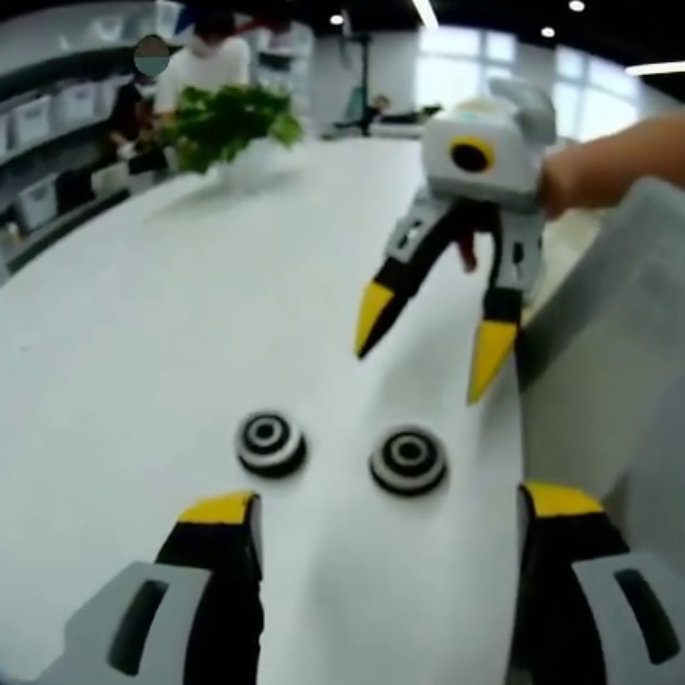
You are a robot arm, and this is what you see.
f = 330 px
**Question:** narrower than 0.078 metres, the small metal wheel at (x=407, y=460)?
**Answer:** Yes.

**Question:** Estimate the distance from the camera to the green plant. I need it in m. Reply in plain English.
**Answer:** Measured from the camera, the green plant is 0.553 metres away.

**Question:** The small metal wheel at (x=407, y=460) — depth in m? Reply in plain English.
**Answer:** The small metal wheel at (x=407, y=460) has a depth from the camera of 0.177 metres.

